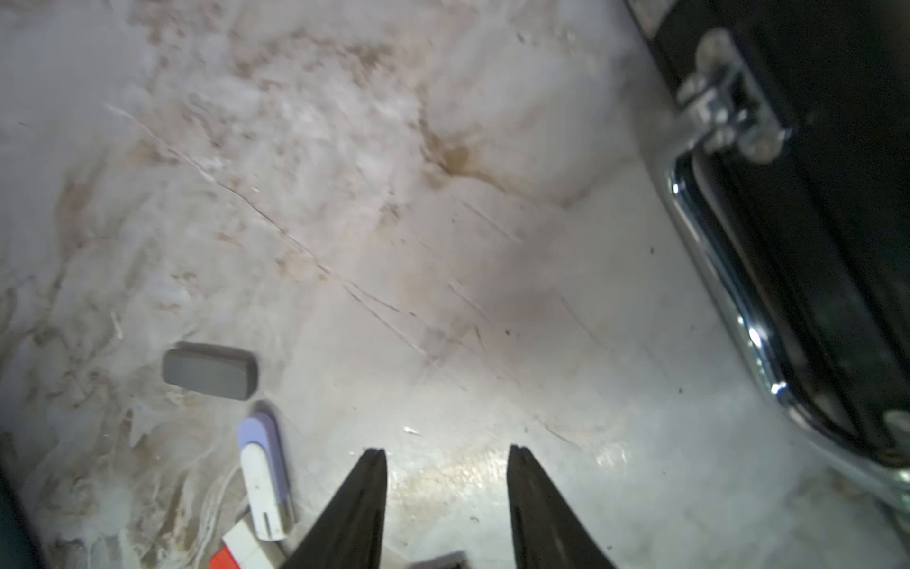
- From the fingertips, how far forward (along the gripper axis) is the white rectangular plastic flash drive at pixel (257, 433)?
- roughly 4.7 cm
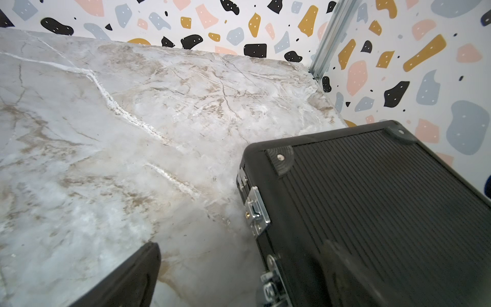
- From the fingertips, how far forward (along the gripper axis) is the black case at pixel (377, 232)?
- roughly 1.8 cm
